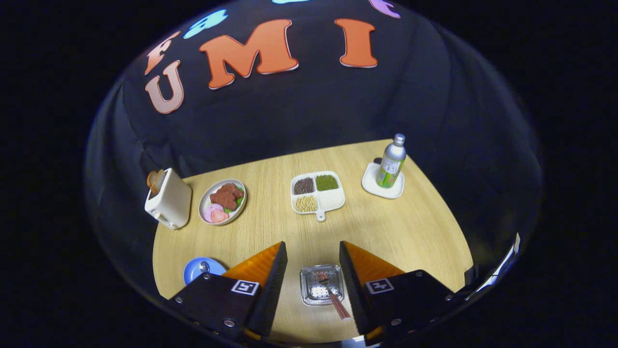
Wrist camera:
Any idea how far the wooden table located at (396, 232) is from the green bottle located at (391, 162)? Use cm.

Straight line: 20.1 centimetres.

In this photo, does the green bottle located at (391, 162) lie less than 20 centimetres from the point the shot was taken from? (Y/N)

N.

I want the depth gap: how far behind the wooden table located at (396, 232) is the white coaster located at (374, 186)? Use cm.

11.1 centimetres, approximately.

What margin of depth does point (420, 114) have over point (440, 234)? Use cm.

Point (420, 114) is farther by 24.7 centimetres.

